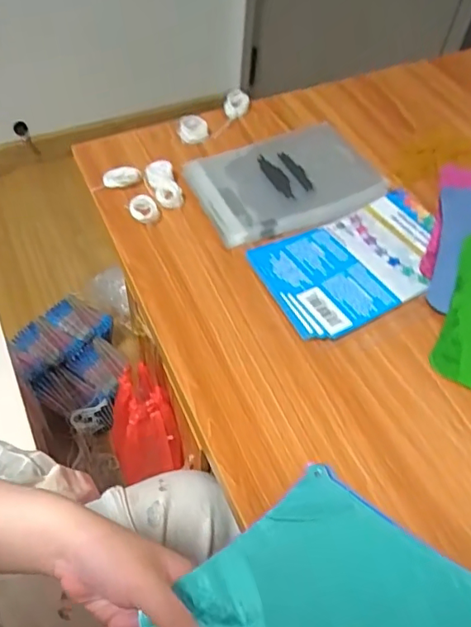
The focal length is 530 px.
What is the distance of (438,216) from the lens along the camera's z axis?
1.866 feet

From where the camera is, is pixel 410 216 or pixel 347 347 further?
pixel 410 216

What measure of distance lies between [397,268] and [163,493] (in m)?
0.346

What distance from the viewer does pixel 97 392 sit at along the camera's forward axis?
1166mm

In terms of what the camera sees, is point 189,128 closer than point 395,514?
No

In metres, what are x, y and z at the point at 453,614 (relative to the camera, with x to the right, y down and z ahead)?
(0.141, 0.196, 0.329)

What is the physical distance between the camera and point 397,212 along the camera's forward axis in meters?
0.574

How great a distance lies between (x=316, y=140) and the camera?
0.632 meters

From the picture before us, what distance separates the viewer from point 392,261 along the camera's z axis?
0.536 m

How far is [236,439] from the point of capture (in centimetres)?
40.3

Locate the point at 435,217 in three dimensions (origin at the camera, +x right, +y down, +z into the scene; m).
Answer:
(0.198, -0.091, 0.571)

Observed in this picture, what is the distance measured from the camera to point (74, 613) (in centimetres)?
46.9

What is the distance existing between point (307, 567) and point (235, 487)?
0.074 m

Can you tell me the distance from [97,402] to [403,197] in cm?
80.5

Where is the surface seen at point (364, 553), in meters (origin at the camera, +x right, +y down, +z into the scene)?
(0.089, 0.167, 0.351)

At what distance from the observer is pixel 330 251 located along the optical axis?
0.539 metres

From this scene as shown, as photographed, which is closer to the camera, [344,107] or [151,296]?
[151,296]

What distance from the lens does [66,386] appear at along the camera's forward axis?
3.930 feet

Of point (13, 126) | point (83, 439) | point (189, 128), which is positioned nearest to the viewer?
point (189, 128)

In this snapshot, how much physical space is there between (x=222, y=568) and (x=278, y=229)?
0.345 meters

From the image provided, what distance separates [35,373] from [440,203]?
94.7cm

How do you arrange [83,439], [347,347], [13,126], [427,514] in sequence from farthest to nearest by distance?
[13,126] > [83,439] > [347,347] > [427,514]

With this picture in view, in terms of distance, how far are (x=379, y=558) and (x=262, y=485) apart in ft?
0.307
